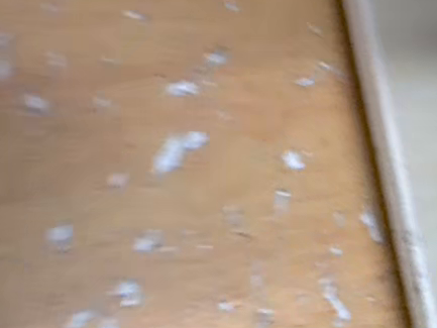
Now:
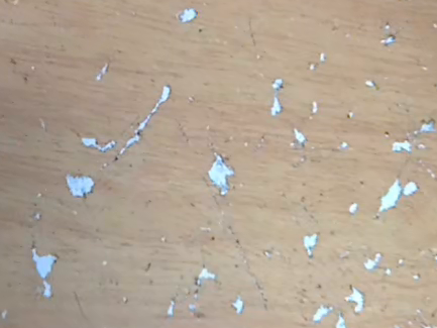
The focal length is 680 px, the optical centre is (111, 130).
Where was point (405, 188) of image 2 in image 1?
[188, 140]
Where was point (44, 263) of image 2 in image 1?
out of view
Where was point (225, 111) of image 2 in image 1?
out of view
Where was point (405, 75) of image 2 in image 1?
out of view
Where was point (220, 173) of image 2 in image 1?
out of view
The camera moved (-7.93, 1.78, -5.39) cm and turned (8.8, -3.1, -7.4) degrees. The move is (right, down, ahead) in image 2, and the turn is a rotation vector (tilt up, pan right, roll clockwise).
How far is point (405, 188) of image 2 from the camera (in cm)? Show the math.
Match in image 1: (188, 140)
Lens distortion: small, but non-square pixels can throw off triangulation
Depth ≈ 25.9 cm
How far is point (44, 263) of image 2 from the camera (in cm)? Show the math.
Match in image 1: out of view, so can't triangulate
Depth ≈ 20.3 cm
